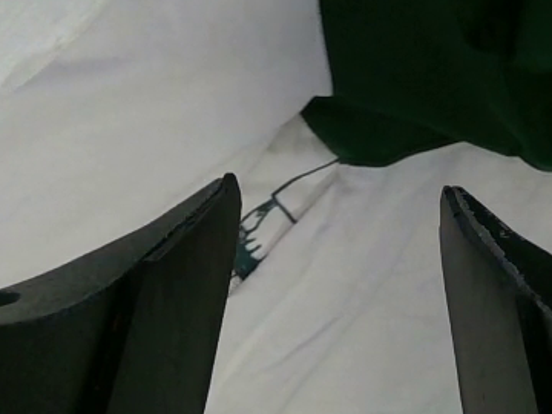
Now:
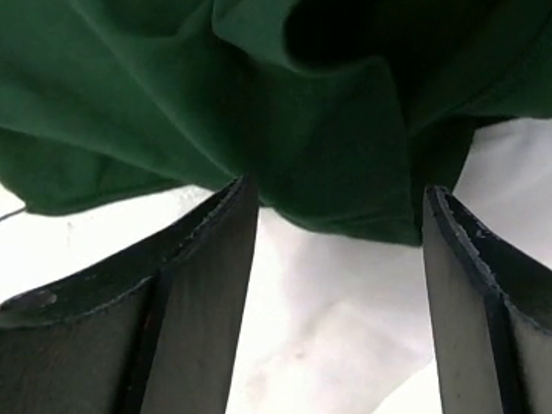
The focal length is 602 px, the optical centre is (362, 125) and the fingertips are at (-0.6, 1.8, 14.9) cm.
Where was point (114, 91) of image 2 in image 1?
[435, 80]
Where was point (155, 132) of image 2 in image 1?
[463, 108]
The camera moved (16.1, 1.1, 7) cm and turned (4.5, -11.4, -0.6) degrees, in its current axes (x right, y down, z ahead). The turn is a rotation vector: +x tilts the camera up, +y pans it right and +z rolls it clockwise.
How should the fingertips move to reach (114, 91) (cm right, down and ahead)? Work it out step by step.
In image 1: (435, 80)
Lens distortion: small
Without the rotation = (435, 80) rotated by (-4.5, 11.4, 0.6) degrees = (561, 128)
Parallax in x = 561 - 114 = 447 px
Pixels from centre = 561 - 362 = 199 px
Depth = (focal length * move right - pixels from centre * move ahead) / parallax = (602 * 16.1 - 199 * 7) / 447 = (9692.2 - 1393) / 447 = 8299.2 / 447 = 18.6 cm
Right of the camera = (x - centre x) * depth / focal length = (114 - 362) * 18.6 / 602 = -7.7 cm
Down from the camera = (y - centre y) * depth / focal length = (91 - 125) * 18.6 / 602 = -1.1 cm
Offset = (right, down, depth) - fingertips = (-7.7, -1.1, 18.6) - (-0.6, 1.8, 14.9) = (-7.1, -2.9, 3.7) cm
Between the fingers? no
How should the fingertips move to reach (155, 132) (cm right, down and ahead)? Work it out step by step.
In image 1: (463, 108)
Lens distortion: small
Without the rotation = (463, 108) rotated by (-4.5, 11.4, 0.6) degrees = (592, 158)
Parallax in x = 592 - 155 = 437 px
Pixels from centre = 592 - 362 = 230 px
Depth = (focal length * move right - pixels from centre * move ahead) / parallax = (602 * 16.1 - 230 * 7) / 437 = (9692.2 - 1610) / 437 = 8082.2 / 437 = 18.5 cm
Right of the camera = (x - centre x) * depth / focal length = (155 - 362) * 18.5 / 602 = -6.4 cm
Down from the camera = (y - centre y) * depth / focal length = (132 - 125) * 18.5 / 602 = 0.2 cm
Offset = (right, down, depth) - fingertips = (-6.4, 0.2, 18.5) - (-0.6, 1.8, 14.9) = (-5.8, -1.6, 3.6) cm
Between the fingers? no
